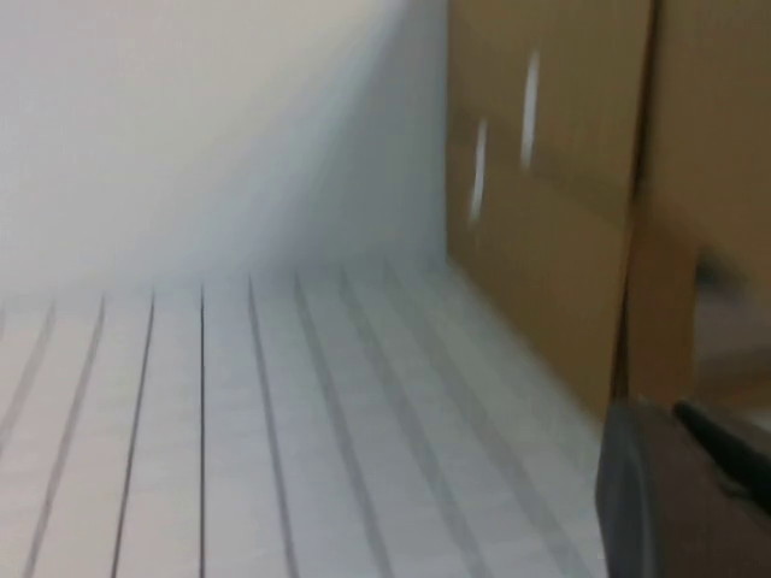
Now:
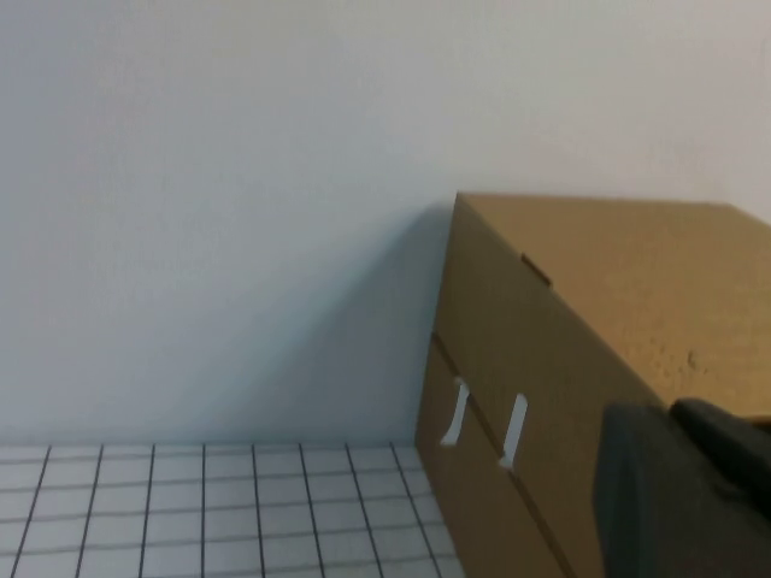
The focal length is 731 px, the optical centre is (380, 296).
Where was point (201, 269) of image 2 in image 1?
[219, 92]
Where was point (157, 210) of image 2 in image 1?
[170, 35]
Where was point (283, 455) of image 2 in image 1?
[328, 281]
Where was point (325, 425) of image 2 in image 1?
[362, 246]
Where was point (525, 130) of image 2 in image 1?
out of view
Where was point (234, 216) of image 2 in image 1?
[241, 32]
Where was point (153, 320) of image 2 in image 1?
[184, 153]
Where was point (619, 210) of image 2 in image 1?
out of view
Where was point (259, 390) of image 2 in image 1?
[293, 216]
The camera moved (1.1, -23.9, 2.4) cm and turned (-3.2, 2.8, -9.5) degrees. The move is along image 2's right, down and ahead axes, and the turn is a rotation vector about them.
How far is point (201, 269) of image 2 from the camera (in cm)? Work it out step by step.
Match in image 1: (219, 92)
Lens distortion: small
Corrected for the turn = (219, 92) rotated by (3.2, -2.8, 9.5) degrees = (219, 17)
Disparity in y = 17 - 269 = -252 px
Pixels from centre = 17 - 296 = -279 px
Depth = (focal length * move down - pixels from centre * move ahead) / disparity = (731 * (-23.9) - (-279) * 2.4) / (-252) = (-17470.9 - (-669.6)) / (-252) = -16801.3 / (-252) = 66.7 cm
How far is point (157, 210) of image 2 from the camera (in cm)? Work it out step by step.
Match in image 1: (170, 35)
Lens distortion: small
Corrected for the turn = (170, 35) rotated by (3.2, -2.8, 9.5) degrees = (177, -52)
Disparity in y = -52 - 210 = -262 px
Pixels from centre = -52 - 296 = -348 px
Depth = (focal length * move down - pixels from centre * move ahead) / disparity = (731 * (-23.9) - (-348) * 2.4) / (-262) = (-17470.9 - (-835.2)) / (-262) = -16635.7 / (-262) = 63.5 cm
